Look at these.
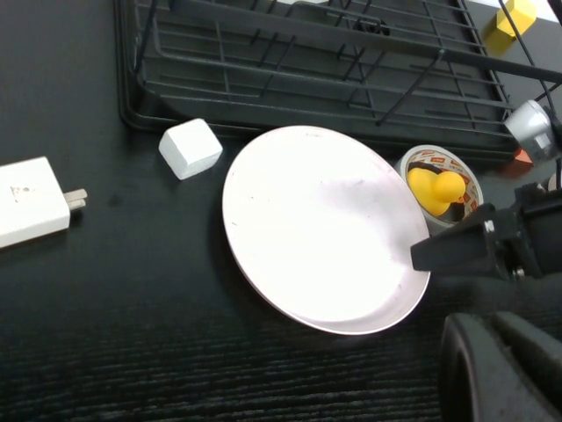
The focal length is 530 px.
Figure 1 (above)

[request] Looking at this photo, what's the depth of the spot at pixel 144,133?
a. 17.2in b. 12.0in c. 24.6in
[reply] a
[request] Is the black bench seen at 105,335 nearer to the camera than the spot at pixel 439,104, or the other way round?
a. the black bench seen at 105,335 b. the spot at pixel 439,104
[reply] a
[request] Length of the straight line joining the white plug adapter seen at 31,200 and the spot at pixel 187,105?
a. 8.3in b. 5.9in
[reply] b
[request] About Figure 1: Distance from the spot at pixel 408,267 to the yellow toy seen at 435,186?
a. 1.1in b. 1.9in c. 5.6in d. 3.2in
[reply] d
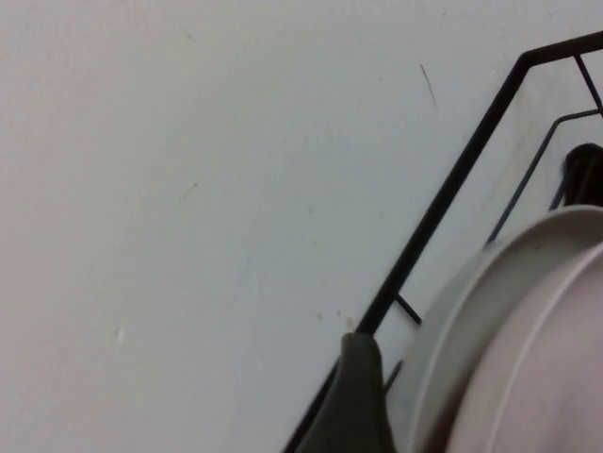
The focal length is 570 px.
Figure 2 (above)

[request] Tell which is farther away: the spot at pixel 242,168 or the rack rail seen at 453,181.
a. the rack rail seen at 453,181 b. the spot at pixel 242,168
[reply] a
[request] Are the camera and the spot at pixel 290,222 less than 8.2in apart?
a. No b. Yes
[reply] a
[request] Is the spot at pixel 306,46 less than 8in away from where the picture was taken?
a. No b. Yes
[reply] a
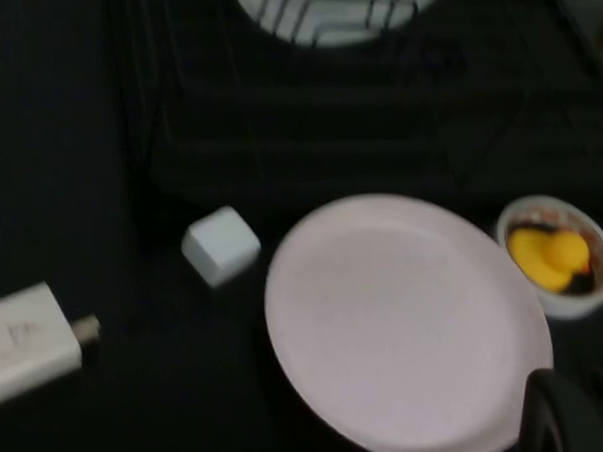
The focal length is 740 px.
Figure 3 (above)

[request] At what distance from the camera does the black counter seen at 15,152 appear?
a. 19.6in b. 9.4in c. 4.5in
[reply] a
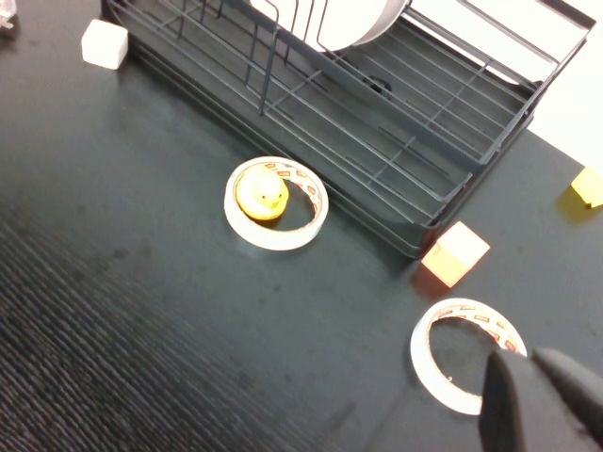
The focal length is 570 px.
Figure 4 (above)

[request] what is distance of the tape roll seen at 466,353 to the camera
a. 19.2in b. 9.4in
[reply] a
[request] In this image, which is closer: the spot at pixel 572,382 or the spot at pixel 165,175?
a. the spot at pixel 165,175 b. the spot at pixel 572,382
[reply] b
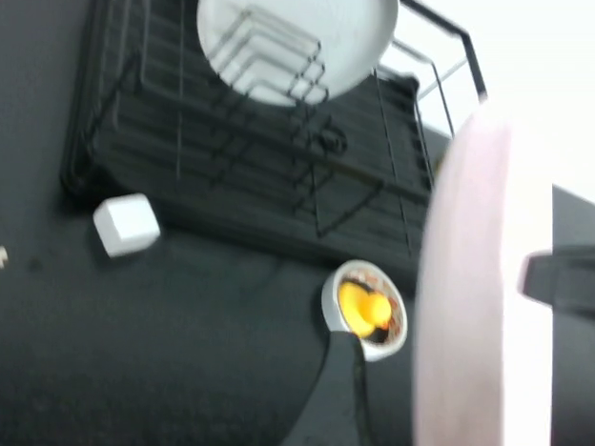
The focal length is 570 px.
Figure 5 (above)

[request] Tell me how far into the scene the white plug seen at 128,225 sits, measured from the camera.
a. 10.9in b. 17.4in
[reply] b
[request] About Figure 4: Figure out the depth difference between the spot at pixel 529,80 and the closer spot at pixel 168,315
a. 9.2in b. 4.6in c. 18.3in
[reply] a
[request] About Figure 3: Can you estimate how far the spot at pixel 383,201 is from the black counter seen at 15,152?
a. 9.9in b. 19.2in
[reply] a
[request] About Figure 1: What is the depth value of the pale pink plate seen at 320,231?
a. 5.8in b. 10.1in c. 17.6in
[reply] c
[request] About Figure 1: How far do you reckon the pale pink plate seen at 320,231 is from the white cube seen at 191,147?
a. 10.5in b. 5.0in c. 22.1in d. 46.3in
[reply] b
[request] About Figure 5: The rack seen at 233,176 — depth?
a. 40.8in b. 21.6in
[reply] b
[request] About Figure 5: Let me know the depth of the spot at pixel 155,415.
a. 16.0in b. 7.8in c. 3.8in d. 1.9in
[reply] a
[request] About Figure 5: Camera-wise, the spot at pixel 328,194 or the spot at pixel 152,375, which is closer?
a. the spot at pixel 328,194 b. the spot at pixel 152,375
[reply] b
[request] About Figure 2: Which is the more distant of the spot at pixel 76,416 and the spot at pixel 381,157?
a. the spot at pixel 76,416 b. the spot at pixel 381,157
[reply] b
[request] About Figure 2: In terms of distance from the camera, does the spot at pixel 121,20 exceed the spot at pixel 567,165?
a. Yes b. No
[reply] b
